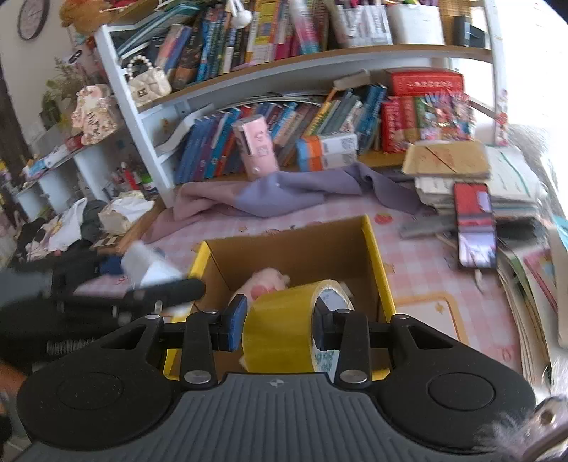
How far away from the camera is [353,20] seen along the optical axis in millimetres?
385

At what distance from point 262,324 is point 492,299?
0.377 meters

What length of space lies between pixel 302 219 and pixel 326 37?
17.38 inches

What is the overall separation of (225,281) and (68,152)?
3.285 ft

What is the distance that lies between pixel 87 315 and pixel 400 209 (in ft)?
1.796

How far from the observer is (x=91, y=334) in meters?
0.101

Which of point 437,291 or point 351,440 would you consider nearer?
point 351,440

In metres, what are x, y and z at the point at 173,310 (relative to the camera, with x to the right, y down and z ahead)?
(-0.060, 0.043, 0.145)

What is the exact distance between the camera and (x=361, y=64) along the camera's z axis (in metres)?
0.617

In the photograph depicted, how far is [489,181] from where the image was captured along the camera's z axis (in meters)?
0.362

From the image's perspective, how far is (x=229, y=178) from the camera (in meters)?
0.759

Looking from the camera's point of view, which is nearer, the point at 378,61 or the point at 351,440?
the point at 351,440

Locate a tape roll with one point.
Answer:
(284,334)

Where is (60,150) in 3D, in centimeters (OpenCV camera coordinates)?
(-93.1, -37.4, 82.1)

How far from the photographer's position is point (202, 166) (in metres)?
0.764

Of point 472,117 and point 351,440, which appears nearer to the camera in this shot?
point 351,440

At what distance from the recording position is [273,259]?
39.3cm

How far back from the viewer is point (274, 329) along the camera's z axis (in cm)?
11.6
